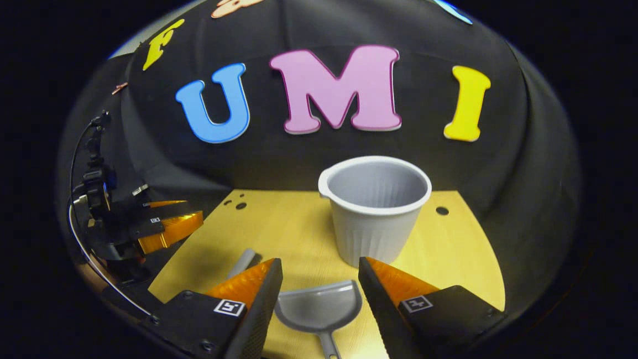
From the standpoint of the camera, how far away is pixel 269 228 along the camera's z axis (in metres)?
0.54

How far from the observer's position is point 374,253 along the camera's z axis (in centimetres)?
31.4

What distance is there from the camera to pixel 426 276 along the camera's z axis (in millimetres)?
303

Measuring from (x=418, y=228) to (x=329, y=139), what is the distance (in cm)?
41.8

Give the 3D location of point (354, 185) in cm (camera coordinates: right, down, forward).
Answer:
(8.2, 1.6, 40.8)

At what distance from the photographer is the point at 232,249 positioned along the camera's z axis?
46.1 cm

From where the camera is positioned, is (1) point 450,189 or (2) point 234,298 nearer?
(2) point 234,298

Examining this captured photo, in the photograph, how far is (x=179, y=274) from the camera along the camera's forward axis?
0.35 metres

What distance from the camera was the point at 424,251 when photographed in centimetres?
36.9

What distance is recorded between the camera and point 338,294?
0.31 meters

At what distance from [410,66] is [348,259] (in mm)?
590

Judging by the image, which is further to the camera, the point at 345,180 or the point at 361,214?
the point at 345,180

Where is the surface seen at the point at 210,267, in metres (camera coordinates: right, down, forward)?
(-0.321, 0.294, 0.391)

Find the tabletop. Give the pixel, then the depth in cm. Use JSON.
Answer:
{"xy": [292, 226], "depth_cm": 53.7}

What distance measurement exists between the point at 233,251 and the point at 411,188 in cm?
52.6

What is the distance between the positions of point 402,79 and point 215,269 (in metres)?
0.81

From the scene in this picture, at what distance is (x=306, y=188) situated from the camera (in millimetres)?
698

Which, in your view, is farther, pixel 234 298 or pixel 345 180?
pixel 345 180
